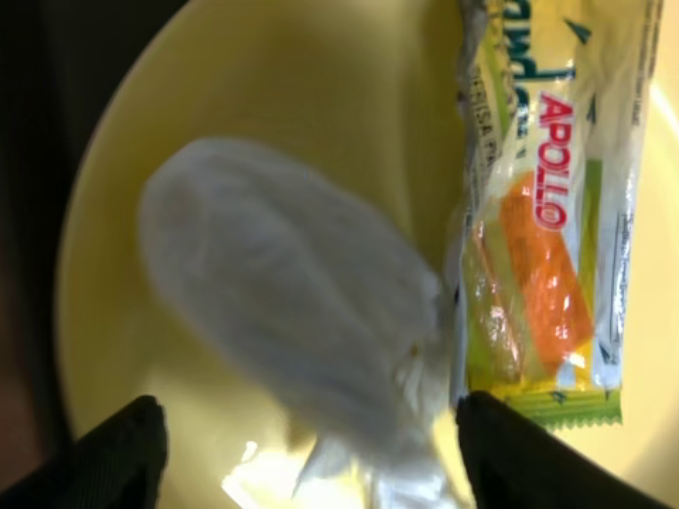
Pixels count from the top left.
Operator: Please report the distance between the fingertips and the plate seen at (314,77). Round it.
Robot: About 8 cm straight-line.
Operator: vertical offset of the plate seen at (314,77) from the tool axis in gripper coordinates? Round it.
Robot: It's 6 cm up in the gripper's frame.
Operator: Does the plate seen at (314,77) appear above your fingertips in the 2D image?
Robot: Yes.
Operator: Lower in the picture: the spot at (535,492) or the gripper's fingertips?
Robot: In the picture, the spot at (535,492) appears lower than the gripper's fingertips.
